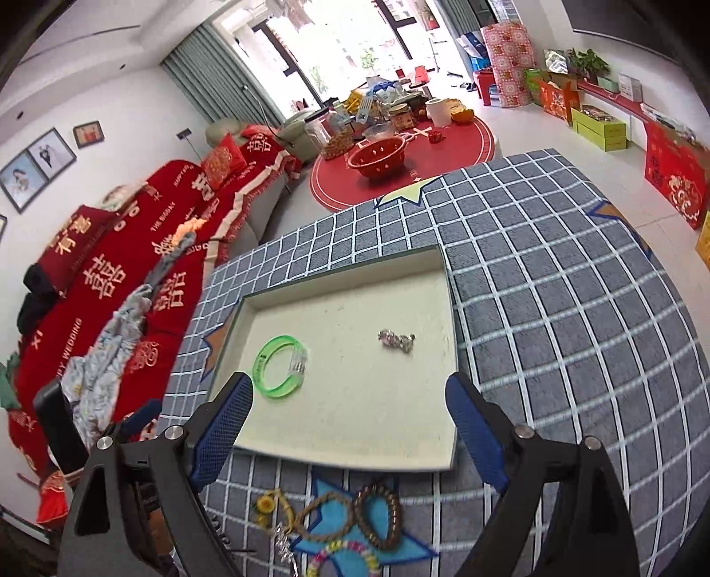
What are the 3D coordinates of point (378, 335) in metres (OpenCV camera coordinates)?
(0.029, 0.031, 0.259)

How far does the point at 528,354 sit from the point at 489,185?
255mm

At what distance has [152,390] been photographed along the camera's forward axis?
73.8 centimetres

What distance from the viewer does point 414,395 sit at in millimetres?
220

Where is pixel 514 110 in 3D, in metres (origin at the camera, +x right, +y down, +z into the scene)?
(1.343, -1.553, 1.480)

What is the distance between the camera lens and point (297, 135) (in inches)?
80.55

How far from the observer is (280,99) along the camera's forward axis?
2.84 m

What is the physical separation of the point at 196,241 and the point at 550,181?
140.3 cm

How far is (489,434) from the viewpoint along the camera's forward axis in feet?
0.23

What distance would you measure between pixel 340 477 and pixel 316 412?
70 mm

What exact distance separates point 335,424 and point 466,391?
0.18 metres

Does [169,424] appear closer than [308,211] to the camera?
Yes

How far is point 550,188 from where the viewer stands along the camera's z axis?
26.7cm

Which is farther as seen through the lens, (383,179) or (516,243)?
(383,179)

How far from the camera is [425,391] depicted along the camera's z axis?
21.7 cm

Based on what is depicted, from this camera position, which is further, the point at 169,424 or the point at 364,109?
the point at 364,109

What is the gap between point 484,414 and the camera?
0.252 feet
